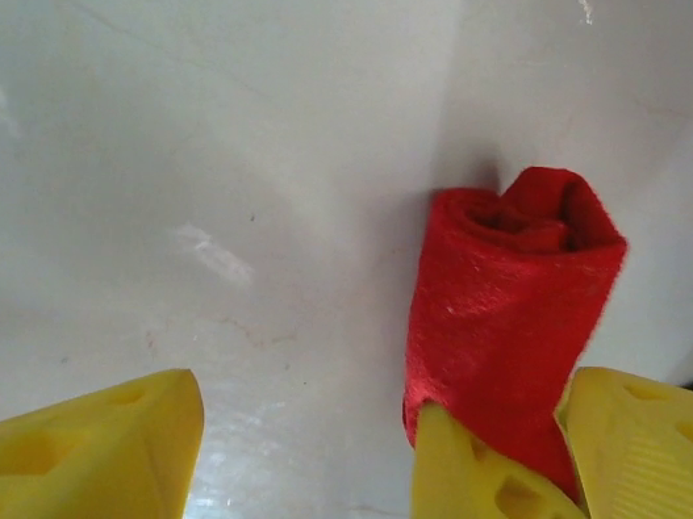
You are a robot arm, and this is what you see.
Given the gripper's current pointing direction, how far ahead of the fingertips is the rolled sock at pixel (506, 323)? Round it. 2 cm
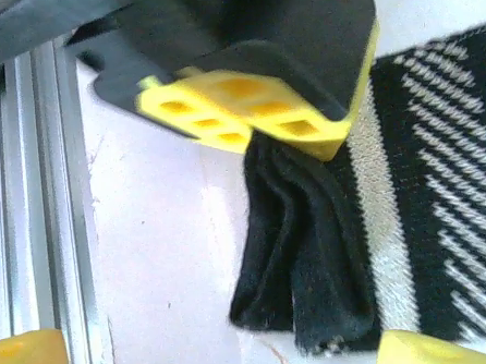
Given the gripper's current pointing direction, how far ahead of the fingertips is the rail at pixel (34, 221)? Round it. 10 cm
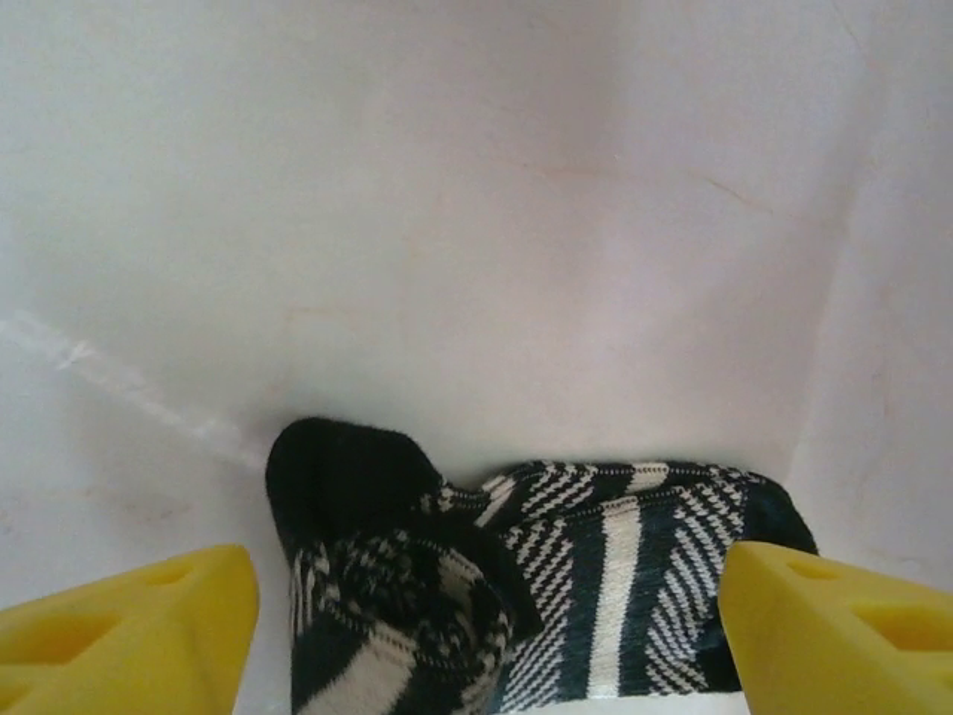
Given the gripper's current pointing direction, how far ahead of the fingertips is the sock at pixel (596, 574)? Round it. 5 cm
